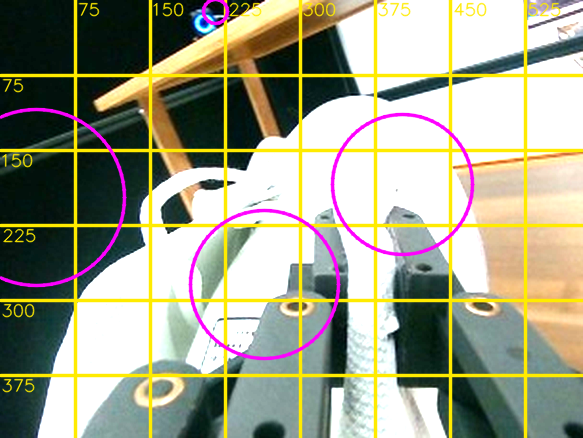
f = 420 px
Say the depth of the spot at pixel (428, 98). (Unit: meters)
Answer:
about 1.75m
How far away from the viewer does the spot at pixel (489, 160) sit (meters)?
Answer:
about 0.39m
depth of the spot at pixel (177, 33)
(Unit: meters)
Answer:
about 1.42m
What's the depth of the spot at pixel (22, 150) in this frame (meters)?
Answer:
about 1.14m
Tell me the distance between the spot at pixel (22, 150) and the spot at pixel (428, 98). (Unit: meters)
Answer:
about 1.47m
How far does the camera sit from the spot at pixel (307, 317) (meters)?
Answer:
about 0.07m
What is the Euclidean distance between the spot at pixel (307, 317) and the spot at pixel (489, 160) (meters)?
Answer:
about 0.38m
